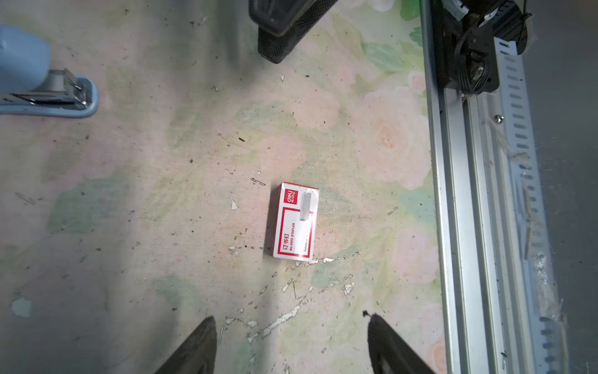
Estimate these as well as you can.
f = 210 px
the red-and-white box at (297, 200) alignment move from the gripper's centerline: 7 millimetres right, 18 millimetres up
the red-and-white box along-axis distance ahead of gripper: 82 millimetres
